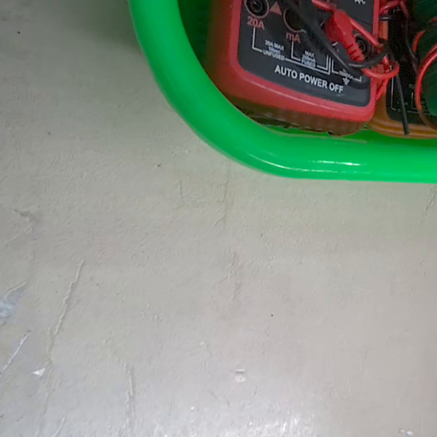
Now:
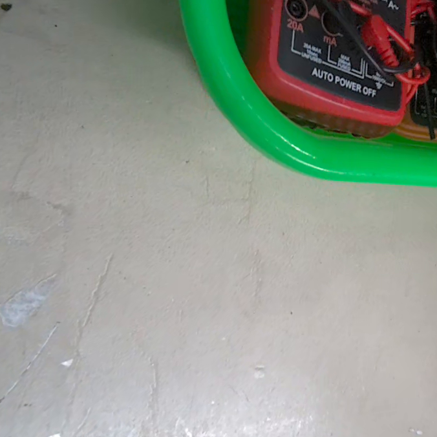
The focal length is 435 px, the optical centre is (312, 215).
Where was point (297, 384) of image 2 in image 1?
[280, 387]
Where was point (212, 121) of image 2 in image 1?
[184, 124]
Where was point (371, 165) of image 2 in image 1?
[336, 162]
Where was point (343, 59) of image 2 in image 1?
[307, 56]
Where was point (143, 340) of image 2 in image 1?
[117, 347]
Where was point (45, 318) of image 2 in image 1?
[15, 327]
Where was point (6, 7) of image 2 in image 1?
out of view
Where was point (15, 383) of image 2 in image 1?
out of view
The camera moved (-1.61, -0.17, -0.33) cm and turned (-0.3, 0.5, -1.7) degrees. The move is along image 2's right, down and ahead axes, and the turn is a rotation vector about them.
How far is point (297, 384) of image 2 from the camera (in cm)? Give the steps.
In image 1: (280, 387)
Lens distortion: small, but non-square pixels can throw off triangulation
Estimated depth ~ 28.1 cm
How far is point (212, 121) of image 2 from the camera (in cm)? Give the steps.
In image 1: (184, 124)
Lens distortion: small, but non-square pixels can throw off triangulation
Estimated depth ~ 24.8 cm
